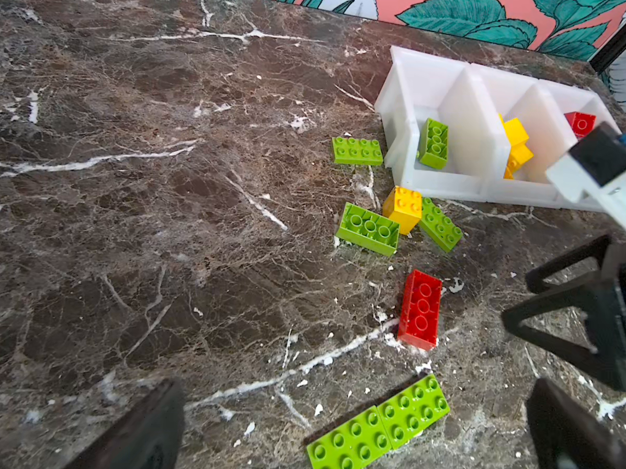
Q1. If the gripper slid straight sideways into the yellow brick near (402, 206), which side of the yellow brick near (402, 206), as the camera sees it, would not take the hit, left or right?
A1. Right

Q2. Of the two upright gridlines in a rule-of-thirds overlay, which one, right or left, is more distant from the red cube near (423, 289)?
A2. Left

